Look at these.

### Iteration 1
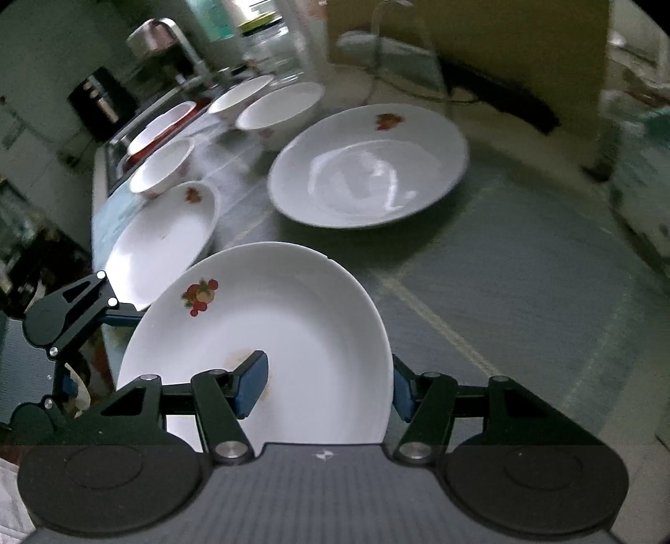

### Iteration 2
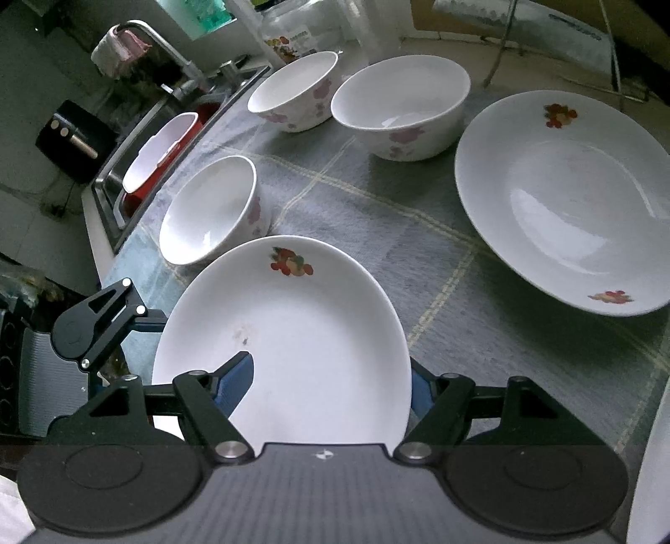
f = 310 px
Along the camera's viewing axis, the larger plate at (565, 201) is 15.6cm out.
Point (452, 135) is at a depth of 19.3cm.
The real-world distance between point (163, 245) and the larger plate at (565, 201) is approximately 31.2cm.
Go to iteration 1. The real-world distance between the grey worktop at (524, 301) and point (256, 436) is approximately 18.7cm.
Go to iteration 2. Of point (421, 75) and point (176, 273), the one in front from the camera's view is point (421, 75).
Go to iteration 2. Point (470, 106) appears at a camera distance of 22.6cm.
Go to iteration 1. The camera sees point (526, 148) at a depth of 24.1cm.
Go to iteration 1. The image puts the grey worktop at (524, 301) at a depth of 17.7cm.
